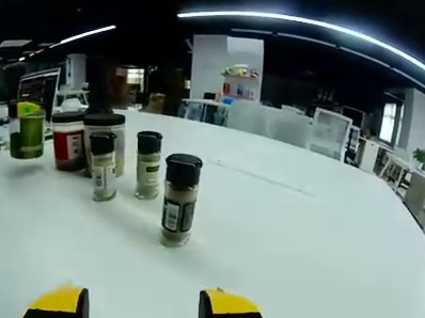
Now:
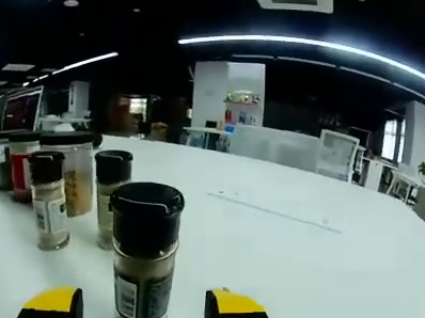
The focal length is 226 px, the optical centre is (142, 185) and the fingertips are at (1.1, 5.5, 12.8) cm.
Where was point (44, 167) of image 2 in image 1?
[101, 143]
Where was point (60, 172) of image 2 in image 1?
[112, 146]
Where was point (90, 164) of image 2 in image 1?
[122, 139]
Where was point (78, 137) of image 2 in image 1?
[115, 119]
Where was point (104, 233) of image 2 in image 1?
[141, 187]
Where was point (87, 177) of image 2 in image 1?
[120, 149]
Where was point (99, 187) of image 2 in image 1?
[139, 156]
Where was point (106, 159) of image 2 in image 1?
[144, 138]
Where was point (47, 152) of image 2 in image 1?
[102, 132]
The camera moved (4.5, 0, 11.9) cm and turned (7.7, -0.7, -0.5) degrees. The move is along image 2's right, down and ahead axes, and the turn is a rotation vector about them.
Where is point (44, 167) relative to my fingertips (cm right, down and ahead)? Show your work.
In image 1: (101, 143)
Lens distortion: too large to triangulate
Estimated depth: about 21.4 cm
Right of the camera: about -10.0 cm
Down from the camera: about -1.9 cm
From the fingertips = (right, down, depth) - fingertips = (-10.0, -1.9, 21.4) - (1.1, 5.5, 12.8) = (-11.1, -7.4, 8.6) cm
Between the fingers? no
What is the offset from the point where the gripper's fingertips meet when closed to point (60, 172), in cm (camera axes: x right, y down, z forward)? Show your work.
In image 1: (112, 146)
Lens distortion: too large to triangulate
Estimated depth: about 22.4 cm
Right of the camera: about -8.6 cm
Down from the camera: about -1.4 cm
From the fingertips = (right, down, depth) - fingertips = (-8.6, -1.4, 22.4) - (1.1, 5.5, 12.8) = (-9.7, -6.9, 9.6) cm
Between the fingers? no
